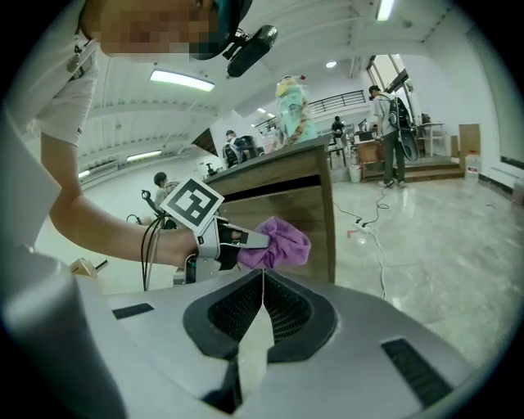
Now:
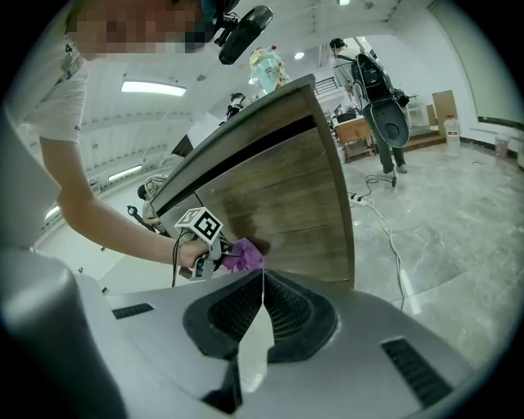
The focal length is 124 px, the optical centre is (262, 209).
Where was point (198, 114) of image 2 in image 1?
[223, 110]
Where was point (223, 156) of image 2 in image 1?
[238, 188]
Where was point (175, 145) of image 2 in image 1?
[196, 136]
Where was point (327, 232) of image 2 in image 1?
[314, 265]
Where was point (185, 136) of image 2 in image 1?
[207, 129]
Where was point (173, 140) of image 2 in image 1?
[195, 131]
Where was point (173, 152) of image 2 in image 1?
[193, 142]
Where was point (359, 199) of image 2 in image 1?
[363, 225]
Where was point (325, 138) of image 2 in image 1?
[326, 197]
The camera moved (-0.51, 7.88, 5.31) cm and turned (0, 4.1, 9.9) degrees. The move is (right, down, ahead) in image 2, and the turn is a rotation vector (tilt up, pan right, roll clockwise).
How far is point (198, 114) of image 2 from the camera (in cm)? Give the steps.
Match in image 1: (223, 110)
Lens distortion: too large to triangulate
Depth: about 276.4 cm
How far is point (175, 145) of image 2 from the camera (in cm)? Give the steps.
Match in image 1: (196, 136)
Lens distortion: too large to triangulate
Depth: about 365.8 cm
